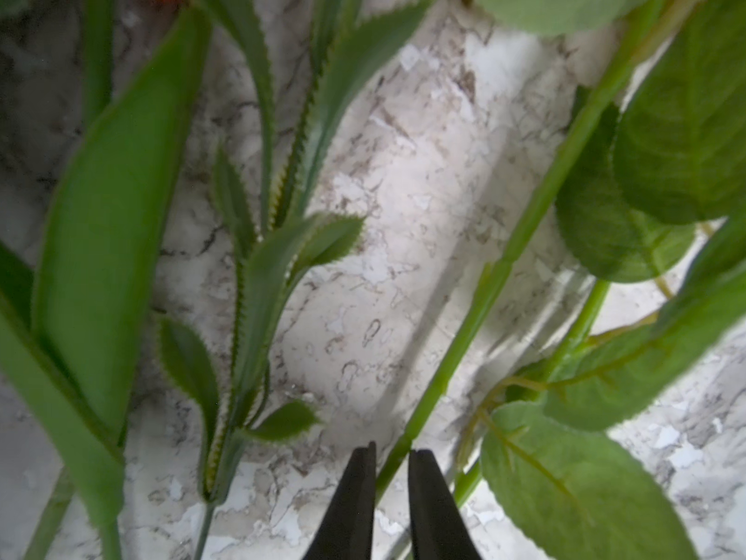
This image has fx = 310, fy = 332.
- After a 2.4 in push forward along its pointing axis, is the end effector still shy of the thin green stem at (99, 84)? Reply YES or NO.
= NO.
- If the gripper were to line up with the thin green stem at (99, 84), would it shift left or right?
= left
- The thin green stem at (99, 84): does the gripper go up or down in its camera picture to point straight at it?
= up
